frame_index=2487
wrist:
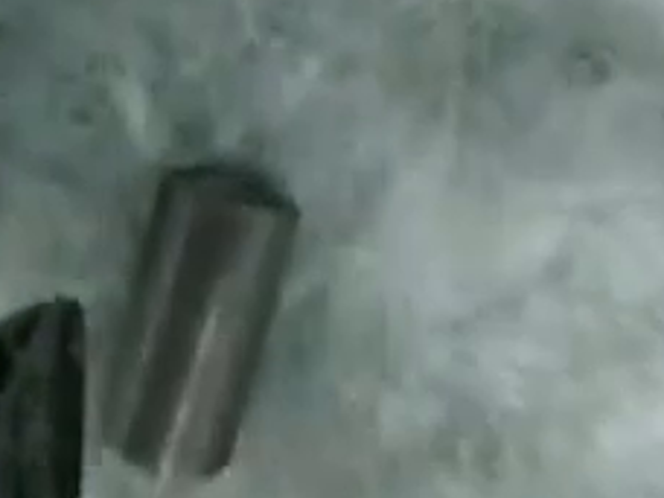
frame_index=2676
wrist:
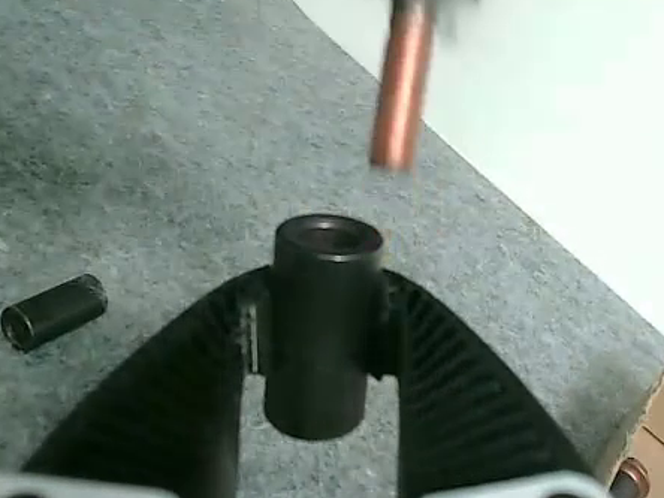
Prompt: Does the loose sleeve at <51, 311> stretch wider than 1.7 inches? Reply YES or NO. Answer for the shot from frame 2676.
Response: NO

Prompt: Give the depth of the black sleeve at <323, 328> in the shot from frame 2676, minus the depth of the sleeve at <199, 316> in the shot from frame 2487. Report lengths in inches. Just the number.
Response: -1.9

